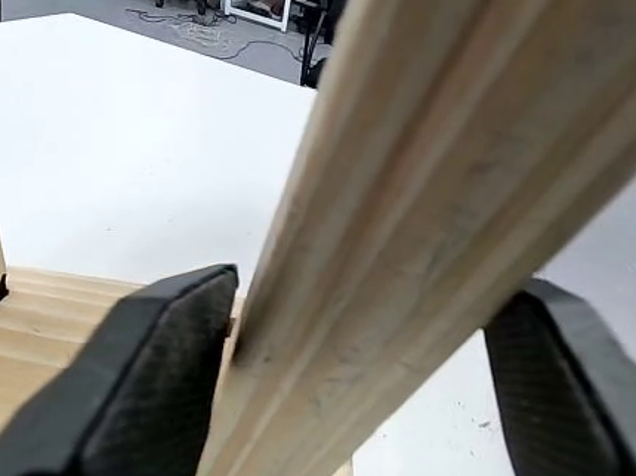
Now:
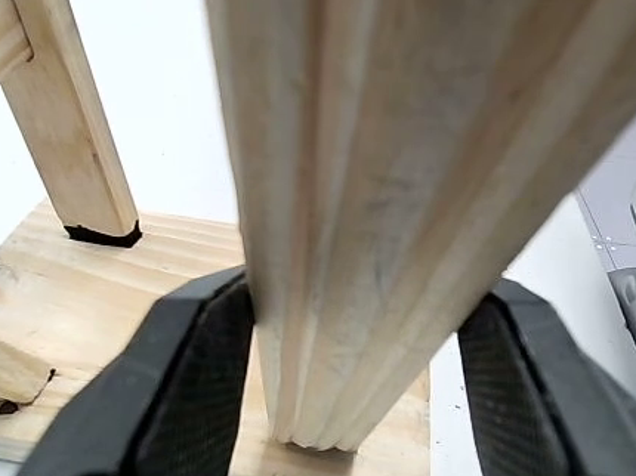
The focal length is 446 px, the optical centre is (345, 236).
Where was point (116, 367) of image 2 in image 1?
on the gripper
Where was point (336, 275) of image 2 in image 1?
moved
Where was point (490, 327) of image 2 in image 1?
on the gripper
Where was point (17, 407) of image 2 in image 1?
out of view
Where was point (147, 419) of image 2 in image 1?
on the gripper
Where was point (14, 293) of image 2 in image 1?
out of view
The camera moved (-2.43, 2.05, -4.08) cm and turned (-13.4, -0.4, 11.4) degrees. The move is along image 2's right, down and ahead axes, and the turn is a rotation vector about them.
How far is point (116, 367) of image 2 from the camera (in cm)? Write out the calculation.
In image 1: it moves with the camera, so can't triangulate
Estimated depth ≈ 6.1 cm
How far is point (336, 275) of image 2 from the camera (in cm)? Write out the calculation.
In image 1: it moved, so can't triangulate
Estimated depth ≈ 7.1 cm
